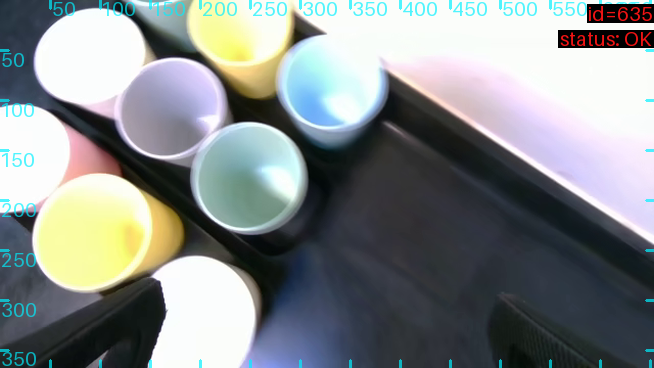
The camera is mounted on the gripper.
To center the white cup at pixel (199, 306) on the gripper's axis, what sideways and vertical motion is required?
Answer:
Left by 3.2 inches / down by 3.6 inches.
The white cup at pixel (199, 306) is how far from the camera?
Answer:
8.4 inches.
